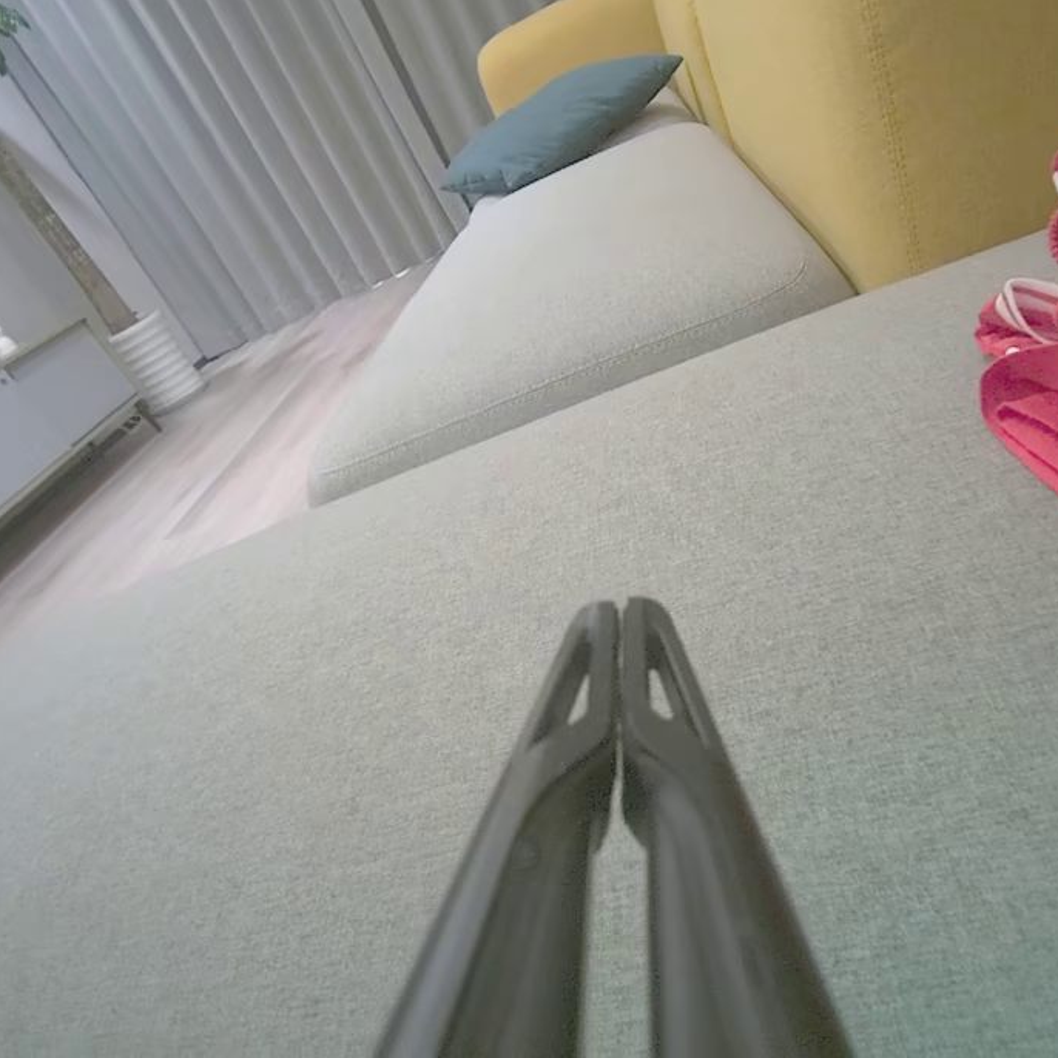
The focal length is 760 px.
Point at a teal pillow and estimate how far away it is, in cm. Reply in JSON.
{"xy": [545, 134], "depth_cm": 158.3}
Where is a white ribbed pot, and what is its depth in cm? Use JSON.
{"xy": [148, 350], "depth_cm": 318.6}
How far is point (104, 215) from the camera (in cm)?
358.7
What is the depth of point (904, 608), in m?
0.24
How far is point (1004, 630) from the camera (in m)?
0.22
